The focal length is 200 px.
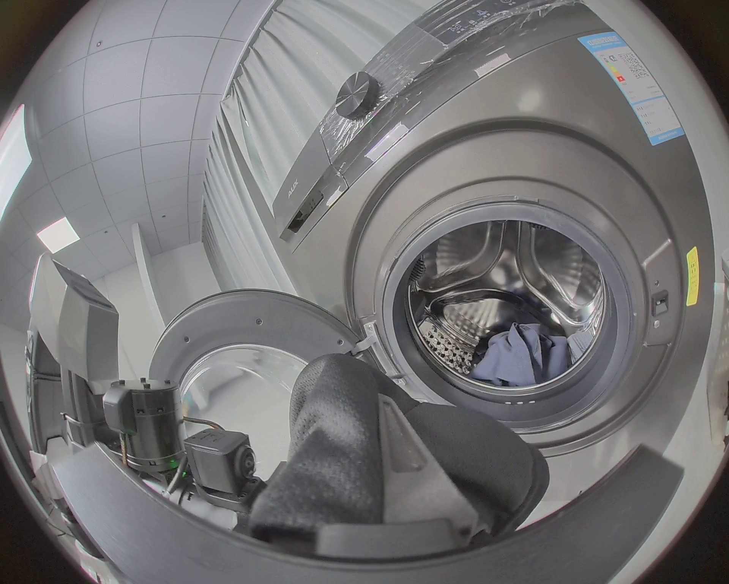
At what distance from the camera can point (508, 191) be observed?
14.2 cm

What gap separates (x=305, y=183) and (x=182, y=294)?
4.33m

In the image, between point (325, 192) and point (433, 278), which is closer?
point (325, 192)

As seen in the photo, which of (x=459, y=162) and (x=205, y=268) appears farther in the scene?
(x=205, y=268)

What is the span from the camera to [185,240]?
298.5 cm

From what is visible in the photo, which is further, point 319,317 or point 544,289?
point 544,289

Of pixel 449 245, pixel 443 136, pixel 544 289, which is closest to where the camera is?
pixel 443 136

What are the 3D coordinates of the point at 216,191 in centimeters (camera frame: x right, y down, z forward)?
(-159.8, -108.1, 166.9)

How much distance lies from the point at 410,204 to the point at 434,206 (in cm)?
2.9

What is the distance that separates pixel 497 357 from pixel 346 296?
0.31 metres

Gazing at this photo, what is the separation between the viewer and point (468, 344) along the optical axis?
20.68 inches

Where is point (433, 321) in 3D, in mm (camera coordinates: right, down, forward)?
(204, 89, 572)

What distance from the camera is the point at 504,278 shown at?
1.316 ft

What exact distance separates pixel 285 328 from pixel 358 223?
184 mm

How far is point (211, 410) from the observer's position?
23.2 centimetres

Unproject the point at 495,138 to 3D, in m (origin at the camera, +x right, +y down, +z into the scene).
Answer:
(0.114, -0.133, 0.126)

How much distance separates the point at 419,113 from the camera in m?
0.15

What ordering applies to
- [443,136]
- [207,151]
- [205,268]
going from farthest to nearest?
[205,268] → [207,151] → [443,136]

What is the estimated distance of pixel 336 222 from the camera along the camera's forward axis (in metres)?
0.28

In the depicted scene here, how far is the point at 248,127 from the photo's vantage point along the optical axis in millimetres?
1138

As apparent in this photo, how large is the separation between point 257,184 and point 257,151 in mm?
284

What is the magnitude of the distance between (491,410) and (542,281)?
0.969ft

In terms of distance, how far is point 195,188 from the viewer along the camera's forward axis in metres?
2.06
